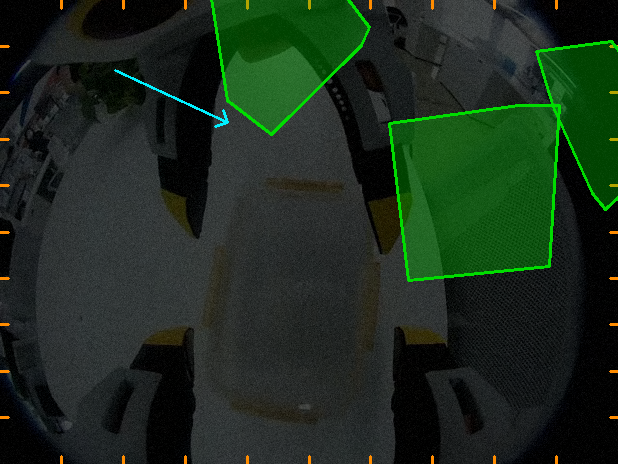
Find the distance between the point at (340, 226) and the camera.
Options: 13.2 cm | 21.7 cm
21.7 cm
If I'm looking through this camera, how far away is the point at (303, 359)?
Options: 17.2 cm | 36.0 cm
17.2 cm
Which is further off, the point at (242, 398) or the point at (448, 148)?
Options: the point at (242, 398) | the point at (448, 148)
the point at (448, 148)
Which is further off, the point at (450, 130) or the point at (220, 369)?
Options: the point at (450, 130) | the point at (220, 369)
the point at (450, 130)
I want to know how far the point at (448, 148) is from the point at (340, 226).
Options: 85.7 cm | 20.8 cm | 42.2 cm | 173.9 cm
173.9 cm
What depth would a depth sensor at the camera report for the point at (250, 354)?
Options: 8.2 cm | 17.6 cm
17.6 cm
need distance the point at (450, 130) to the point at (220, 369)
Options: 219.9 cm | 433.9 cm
219.9 cm
